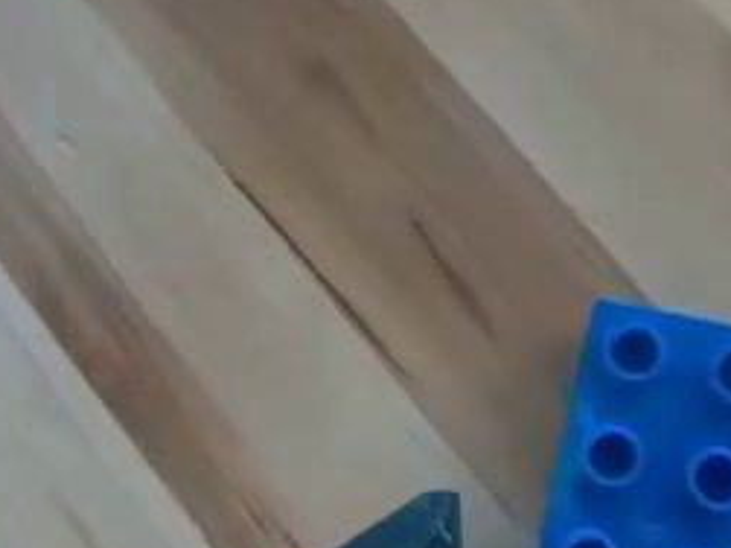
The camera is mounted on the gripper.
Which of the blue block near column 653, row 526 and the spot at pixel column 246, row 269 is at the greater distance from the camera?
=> spot at pixel column 246, row 269
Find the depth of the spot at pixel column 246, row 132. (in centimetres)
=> 19
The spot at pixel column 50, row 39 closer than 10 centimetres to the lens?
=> no
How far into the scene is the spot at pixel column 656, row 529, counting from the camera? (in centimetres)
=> 13
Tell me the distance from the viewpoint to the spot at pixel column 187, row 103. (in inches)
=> 8
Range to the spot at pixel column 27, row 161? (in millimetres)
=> 204
